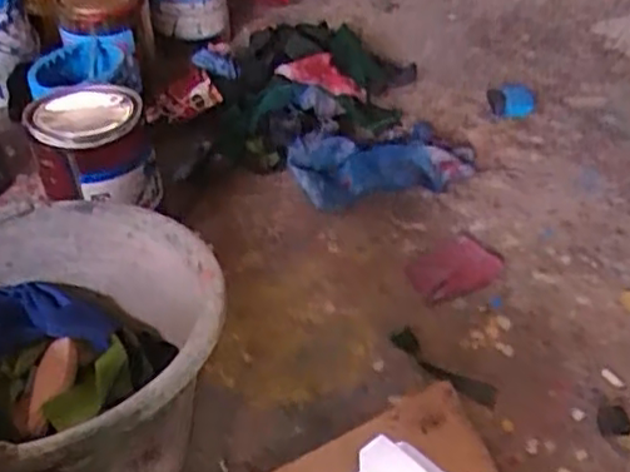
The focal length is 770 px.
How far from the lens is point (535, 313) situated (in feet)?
2.239

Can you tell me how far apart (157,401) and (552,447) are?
309 mm

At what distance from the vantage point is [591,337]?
65.6 centimetres

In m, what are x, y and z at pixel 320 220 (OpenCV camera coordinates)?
(0.006, -0.015, 0.785)

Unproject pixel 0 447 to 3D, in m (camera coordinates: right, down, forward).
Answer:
(-0.170, 0.115, 0.425)

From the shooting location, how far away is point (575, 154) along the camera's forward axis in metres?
0.860

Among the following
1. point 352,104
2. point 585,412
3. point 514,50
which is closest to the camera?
point 585,412

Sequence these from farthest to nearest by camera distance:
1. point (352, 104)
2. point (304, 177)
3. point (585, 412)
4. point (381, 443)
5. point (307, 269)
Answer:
point (352, 104) → point (304, 177) → point (307, 269) → point (585, 412) → point (381, 443)

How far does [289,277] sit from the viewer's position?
2.422ft

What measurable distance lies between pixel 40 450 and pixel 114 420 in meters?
0.041

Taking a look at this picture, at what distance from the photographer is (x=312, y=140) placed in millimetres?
849

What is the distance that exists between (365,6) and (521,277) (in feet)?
2.041

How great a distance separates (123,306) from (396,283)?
25.0 cm

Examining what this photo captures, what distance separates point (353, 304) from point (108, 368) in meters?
0.231

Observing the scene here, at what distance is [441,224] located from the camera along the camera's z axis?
2.592ft

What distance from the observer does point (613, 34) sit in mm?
1088

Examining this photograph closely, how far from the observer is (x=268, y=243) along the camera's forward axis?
763 mm

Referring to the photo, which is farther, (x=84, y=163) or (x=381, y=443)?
(x=84, y=163)

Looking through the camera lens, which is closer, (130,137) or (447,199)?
(130,137)

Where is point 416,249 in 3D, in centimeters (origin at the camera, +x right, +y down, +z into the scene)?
(10.0, 1.4, 75.4)

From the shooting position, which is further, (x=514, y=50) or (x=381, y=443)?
(x=514, y=50)

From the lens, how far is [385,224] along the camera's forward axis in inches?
30.62

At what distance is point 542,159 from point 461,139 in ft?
0.316
